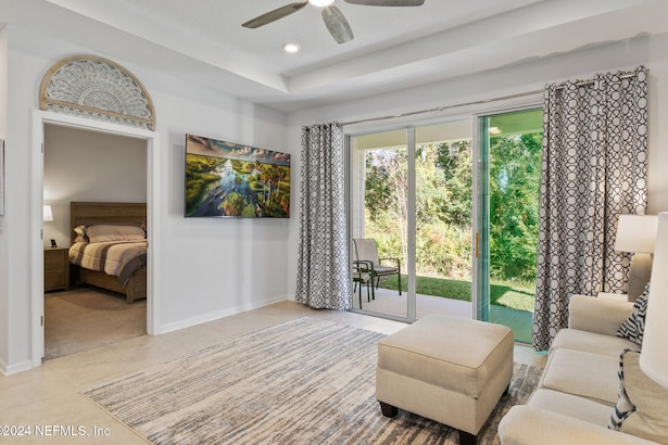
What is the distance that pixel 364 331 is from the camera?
3.97 meters

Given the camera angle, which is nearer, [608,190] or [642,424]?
[642,424]

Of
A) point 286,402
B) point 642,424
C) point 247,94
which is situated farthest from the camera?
point 247,94

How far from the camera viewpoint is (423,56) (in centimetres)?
336

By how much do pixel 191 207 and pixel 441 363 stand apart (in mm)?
3037

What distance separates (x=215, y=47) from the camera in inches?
141

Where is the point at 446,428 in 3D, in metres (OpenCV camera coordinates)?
(0.66, 1.20, 2.20)

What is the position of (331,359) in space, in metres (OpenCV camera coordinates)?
(-0.02, 1.17, 3.21)

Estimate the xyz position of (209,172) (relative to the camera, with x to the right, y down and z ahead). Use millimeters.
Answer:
(-1379, -558, 4171)

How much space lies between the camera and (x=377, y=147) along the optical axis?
15.3 feet

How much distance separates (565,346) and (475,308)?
163 centimetres

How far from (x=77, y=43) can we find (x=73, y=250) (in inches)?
155

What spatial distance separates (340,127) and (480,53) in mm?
1954

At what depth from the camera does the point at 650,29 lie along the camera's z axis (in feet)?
9.05

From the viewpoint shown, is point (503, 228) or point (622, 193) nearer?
point (622, 193)

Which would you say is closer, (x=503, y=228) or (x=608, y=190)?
(x=608, y=190)

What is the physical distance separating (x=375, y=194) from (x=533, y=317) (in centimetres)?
218

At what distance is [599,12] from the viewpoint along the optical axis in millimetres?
2546

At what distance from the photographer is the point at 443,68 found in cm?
358

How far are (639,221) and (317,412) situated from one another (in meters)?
2.55

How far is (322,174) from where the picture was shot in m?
4.81

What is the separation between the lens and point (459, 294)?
4.15m

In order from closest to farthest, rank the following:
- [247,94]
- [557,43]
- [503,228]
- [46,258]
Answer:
[557,43] < [503,228] < [247,94] < [46,258]
